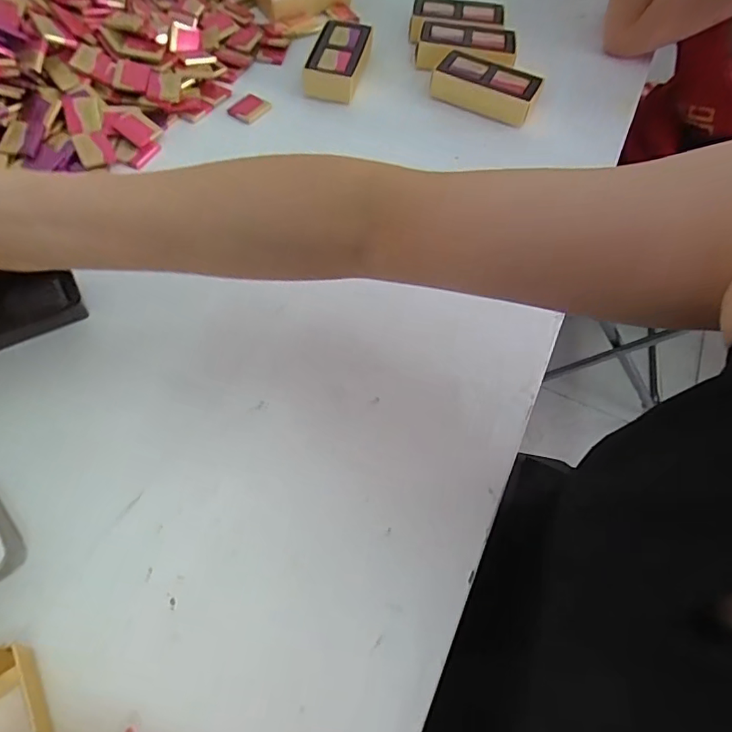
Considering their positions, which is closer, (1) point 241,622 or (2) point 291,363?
(1) point 241,622

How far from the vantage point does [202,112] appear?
547 millimetres

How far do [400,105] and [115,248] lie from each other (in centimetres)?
41.9

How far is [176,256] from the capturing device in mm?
312

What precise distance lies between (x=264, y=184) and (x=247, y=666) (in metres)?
0.28

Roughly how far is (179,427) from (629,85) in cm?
68.7

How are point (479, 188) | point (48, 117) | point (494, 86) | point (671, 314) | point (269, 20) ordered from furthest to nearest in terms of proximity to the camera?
point (269, 20) → point (494, 86) → point (48, 117) → point (479, 188) → point (671, 314)

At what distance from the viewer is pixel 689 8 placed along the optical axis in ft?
1.89

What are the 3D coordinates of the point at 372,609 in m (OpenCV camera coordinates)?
(0.004, 0.152, 0.317)

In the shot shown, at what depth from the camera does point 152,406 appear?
381mm

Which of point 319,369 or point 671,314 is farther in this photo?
point 319,369

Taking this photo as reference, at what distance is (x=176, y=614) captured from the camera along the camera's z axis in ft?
1.01

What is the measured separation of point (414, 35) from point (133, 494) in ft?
2.08

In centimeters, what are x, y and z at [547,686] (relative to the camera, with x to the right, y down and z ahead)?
(13.5, 23.9, 37.8)

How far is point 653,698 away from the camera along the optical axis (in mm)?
354

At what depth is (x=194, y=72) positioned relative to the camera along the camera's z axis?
0.56 metres

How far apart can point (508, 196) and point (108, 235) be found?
0.765ft

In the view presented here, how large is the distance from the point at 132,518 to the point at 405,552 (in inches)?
7.14

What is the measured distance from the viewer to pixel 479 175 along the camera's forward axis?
0.978 feet

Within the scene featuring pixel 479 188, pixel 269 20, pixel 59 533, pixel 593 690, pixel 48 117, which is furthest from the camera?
pixel 269 20

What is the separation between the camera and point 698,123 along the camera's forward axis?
0.72 meters

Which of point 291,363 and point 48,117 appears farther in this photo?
point 48,117

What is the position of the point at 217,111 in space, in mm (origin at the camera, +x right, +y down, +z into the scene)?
(-161, -277, 551)
